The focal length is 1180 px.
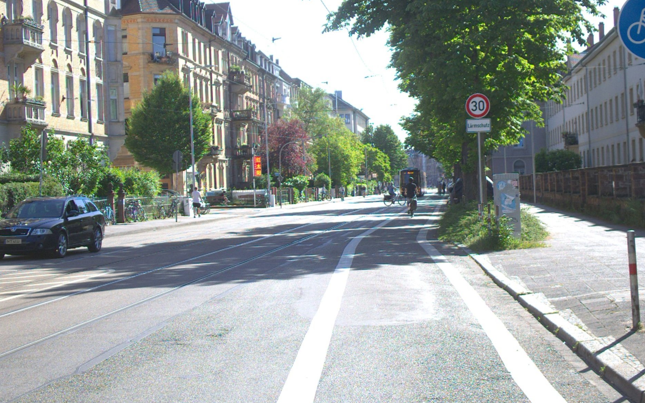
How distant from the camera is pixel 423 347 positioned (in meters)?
11.1

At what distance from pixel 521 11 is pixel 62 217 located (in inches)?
601

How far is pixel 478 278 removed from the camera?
18.9m

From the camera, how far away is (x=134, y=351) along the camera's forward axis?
11188 millimetres

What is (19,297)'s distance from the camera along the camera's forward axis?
57.5 feet

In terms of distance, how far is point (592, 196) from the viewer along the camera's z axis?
43.6 m

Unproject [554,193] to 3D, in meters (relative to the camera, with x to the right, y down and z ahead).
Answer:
(12.31, -0.44, 62.71)

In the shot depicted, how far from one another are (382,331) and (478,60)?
61.4 ft

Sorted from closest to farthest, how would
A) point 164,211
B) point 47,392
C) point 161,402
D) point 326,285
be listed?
point 161,402 < point 47,392 < point 326,285 < point 164,211

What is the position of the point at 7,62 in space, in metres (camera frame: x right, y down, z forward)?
(-14.92, -6.54, 55.82)

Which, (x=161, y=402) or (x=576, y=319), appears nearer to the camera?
(x=161, y=402)

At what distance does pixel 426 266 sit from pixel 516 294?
15.4ft

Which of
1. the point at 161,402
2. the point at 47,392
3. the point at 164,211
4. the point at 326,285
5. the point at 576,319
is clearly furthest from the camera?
the point at 164,211

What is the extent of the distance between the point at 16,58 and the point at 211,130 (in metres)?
22.8

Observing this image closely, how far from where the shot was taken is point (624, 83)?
77.0 m

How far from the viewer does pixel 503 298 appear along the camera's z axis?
15.7 m

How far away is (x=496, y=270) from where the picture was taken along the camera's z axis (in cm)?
1982

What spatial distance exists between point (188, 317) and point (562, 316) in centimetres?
427

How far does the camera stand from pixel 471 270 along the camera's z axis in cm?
2002

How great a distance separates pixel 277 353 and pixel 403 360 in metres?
1.17

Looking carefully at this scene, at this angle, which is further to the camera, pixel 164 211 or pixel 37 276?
pixel 164 211

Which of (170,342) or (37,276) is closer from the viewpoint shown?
(170,342)

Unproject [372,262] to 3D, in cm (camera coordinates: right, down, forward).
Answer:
(93, 113, 2215)
